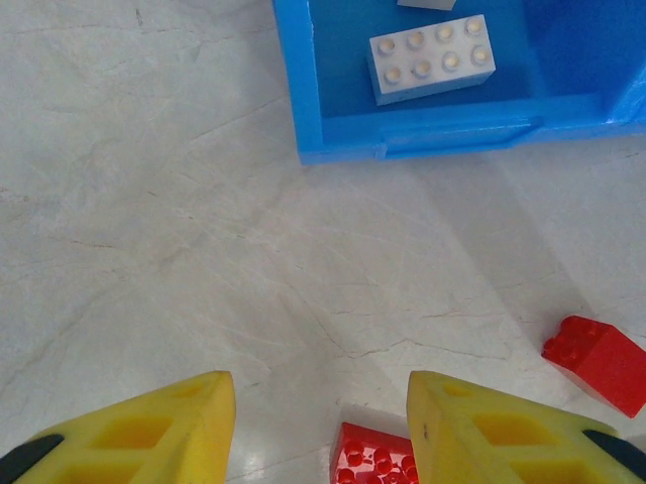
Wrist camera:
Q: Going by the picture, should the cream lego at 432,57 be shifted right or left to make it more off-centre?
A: right
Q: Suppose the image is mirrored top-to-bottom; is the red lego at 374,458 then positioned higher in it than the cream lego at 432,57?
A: yes
